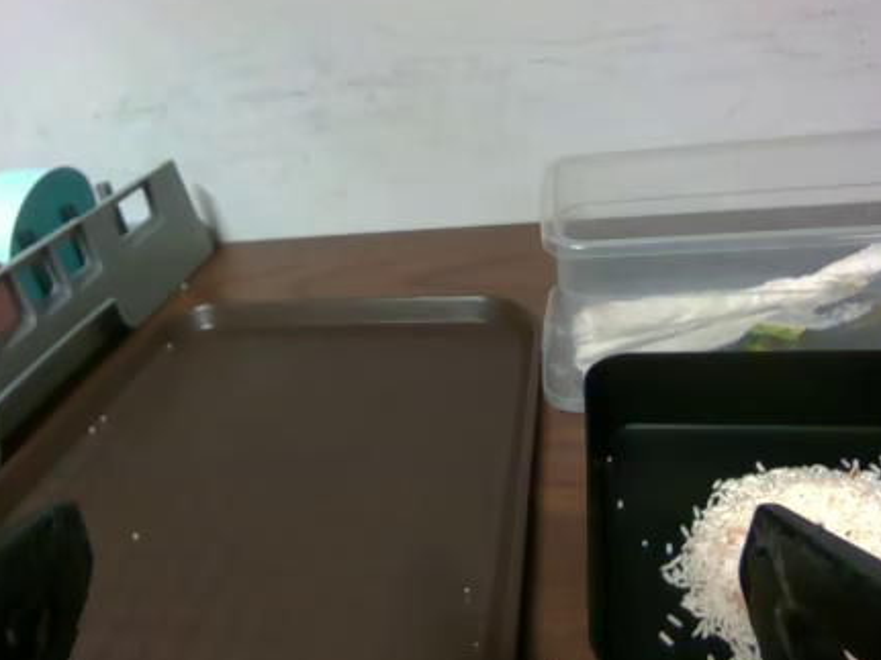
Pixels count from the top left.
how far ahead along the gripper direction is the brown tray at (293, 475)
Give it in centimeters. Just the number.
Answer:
22.4
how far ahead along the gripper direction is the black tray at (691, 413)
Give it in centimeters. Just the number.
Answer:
22.3
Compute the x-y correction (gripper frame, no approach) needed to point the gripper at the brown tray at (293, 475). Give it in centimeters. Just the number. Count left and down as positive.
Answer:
(+6.4, +15.7)
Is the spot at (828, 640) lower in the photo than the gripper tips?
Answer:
yes
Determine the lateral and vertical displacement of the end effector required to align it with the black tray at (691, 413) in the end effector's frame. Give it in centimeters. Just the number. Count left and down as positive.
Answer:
(-14.7, +11.7)
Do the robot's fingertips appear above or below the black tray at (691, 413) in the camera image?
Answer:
below
